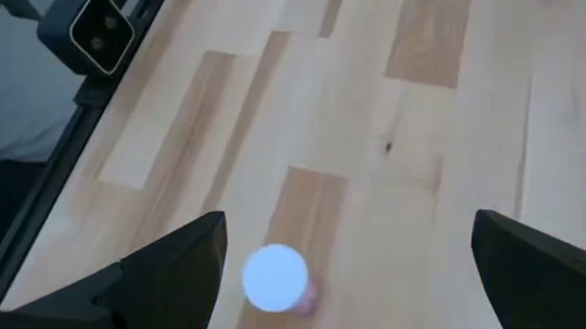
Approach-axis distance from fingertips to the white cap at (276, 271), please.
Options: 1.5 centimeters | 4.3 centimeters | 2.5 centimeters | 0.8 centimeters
4.3 centimeters
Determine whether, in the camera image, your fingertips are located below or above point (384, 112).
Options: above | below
below
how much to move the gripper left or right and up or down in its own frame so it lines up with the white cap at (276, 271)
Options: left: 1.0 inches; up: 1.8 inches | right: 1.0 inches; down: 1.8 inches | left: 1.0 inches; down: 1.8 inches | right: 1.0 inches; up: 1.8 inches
left: 1.0 inches; down: 1.8 inches
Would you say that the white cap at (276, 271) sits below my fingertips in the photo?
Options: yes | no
yes
